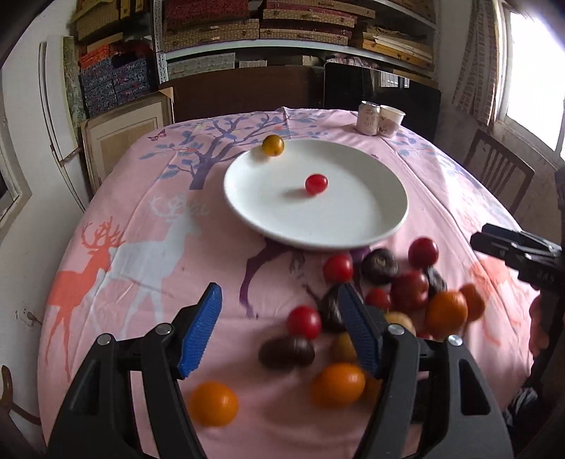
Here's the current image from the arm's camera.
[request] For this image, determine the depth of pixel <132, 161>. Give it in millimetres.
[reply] roughly 408 mm
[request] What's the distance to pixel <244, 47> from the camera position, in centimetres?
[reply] roughly 86.8 cm
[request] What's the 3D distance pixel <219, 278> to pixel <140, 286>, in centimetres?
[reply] roughly 9.2 cm
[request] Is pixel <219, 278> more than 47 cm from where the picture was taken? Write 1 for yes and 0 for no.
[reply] 0
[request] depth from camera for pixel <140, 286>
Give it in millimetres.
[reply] roughly 195 mm
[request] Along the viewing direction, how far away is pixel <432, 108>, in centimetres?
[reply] roughly 109.9 cm
